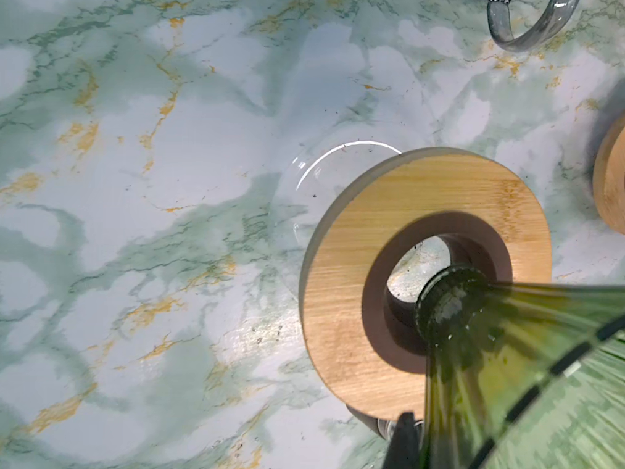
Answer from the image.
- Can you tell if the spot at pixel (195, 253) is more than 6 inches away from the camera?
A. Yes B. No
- A
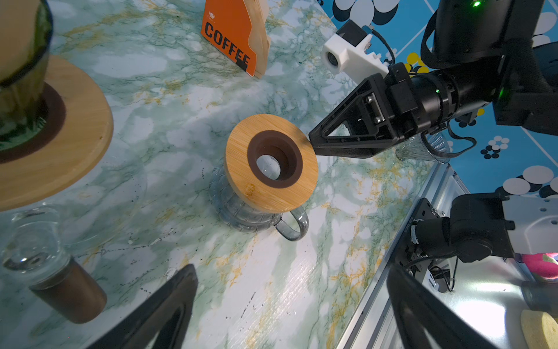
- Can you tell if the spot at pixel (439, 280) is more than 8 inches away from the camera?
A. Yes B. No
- A
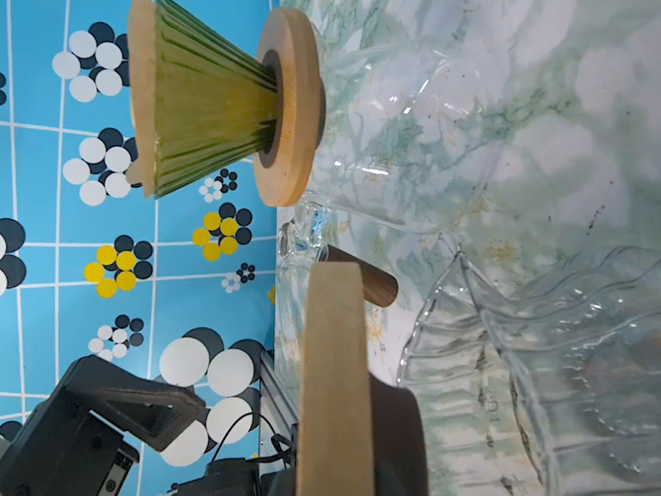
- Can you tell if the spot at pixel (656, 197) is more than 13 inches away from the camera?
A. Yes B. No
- B
